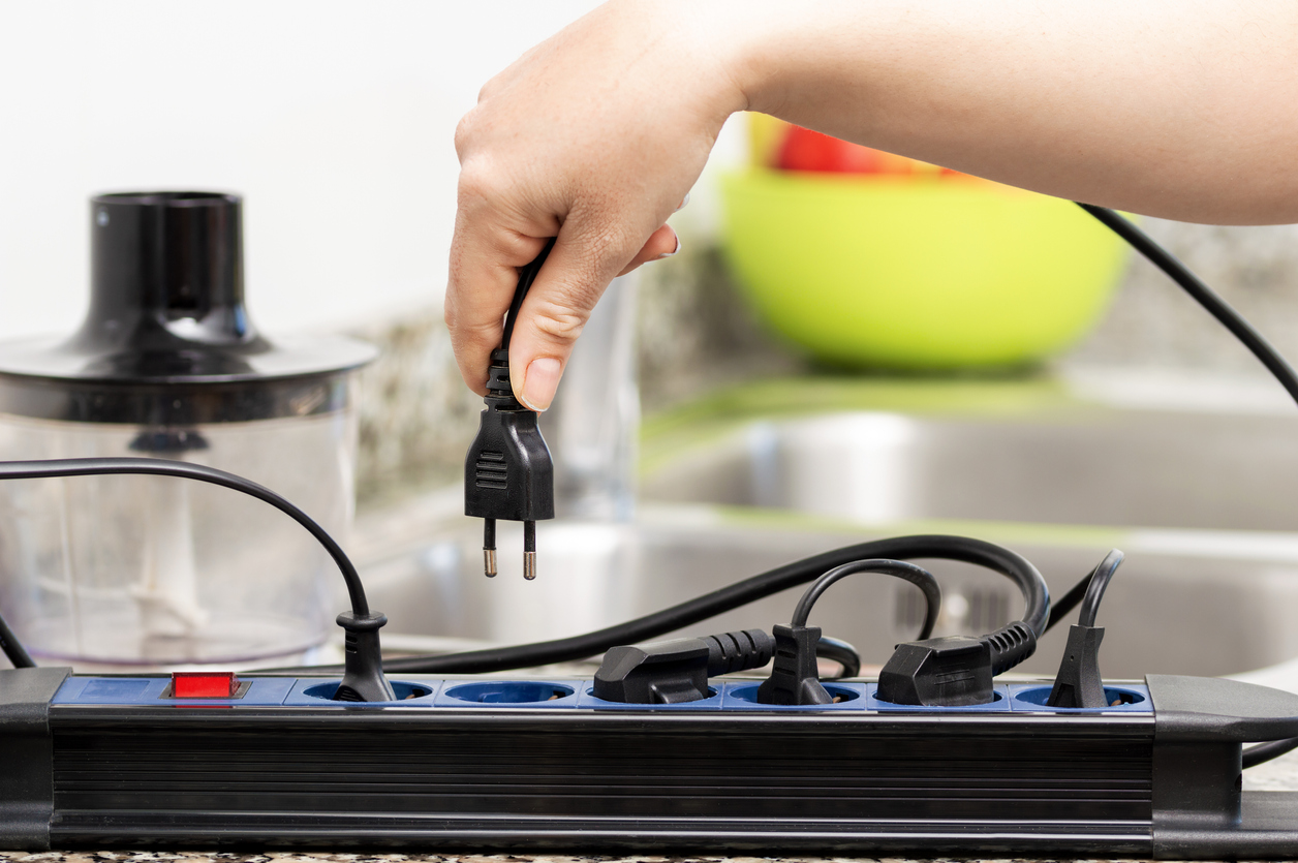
Work out how far the point at (468, 14) is from the camera's viewpoint.
[1] 1254 millimeters
[2] 690 millimeters
[3] 379 millimeters
[4] 2281 millimeters
[1]
For this image, determine the depth of the black electrical plug @ (508, 452).
[1] 588 millimeters
[2] 138 millimeters
[3] 1214 millimeters
[4] 285 millimeters
[1]
How far away does the green bowl @ (918, 267) sit from the point where this was shot?
[1] 1527 millimeters
[2] 3081 millimeters
[3] 1075 millimeters
[4] 2169 millimeters
[1]
From where this photo was taken, how far away is the blue outlet socket @ (329, 686)?
[1] 282 millimeters
[2] 604 millimeters
[2]
For the point at (264, 589) and the point at (447, 548), whose distance to the camera is larger?
[1] the point at (264, 589)
[2] the point at (447, 548)
[2]
How far does the camera sit from the point at (370, 61)?
[1] 730 millimeters
[2] 1759 millimeters
[3] 2731 millimeters
[4] 1133 millimeters
[4]
In the actual world, the blue outlet socket @ (329, 686) is how far from the green bowl @ (918, 267)?
[1] 983 millimeters
[2] 1597 millimeters
[1]
